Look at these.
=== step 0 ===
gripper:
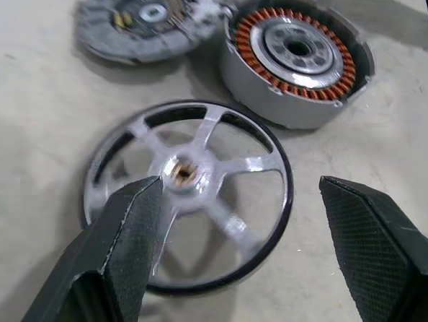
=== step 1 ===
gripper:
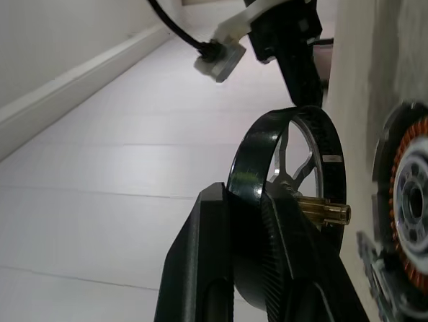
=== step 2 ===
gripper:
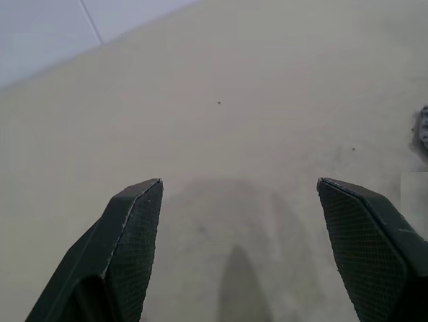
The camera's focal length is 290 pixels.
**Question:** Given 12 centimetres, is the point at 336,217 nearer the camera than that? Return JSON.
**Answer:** {"result": true}

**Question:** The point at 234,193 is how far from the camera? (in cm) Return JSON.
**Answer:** {"result_cm": 19.8}

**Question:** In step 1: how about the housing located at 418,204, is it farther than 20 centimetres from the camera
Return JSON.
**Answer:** {"result": false}

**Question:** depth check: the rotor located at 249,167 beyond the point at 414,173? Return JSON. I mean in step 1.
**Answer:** {"result": false}

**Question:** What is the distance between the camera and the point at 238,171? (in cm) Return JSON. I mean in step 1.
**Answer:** {"result_cm": 9.5}

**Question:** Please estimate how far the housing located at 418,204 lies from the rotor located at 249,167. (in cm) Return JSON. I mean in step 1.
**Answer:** {"result_cm": 9.4}

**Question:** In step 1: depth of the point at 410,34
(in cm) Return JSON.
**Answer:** {"result_cm": 17.2}

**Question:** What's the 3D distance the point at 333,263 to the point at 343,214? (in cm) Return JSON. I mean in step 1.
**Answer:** {"result_cm": 7.3}

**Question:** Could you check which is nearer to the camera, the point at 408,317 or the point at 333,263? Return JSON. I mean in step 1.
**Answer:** {"result": "point at 333,263"}

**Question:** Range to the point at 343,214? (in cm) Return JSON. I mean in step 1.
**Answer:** {"result_cm": 12.7}

